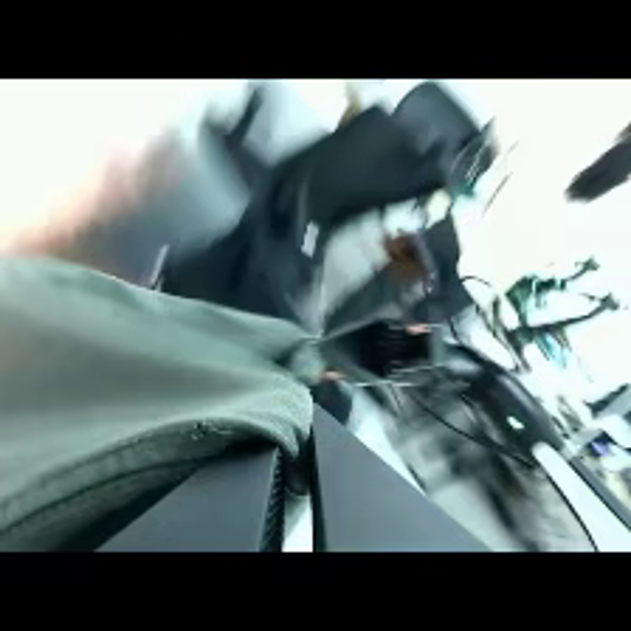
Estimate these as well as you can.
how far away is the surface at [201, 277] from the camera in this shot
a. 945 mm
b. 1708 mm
a. 945 mm
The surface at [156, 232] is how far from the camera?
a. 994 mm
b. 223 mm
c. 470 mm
a. 994 mm
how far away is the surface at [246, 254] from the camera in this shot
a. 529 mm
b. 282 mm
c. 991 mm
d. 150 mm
c. 991 mm
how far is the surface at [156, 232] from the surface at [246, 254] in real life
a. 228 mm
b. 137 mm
b. 137 mm
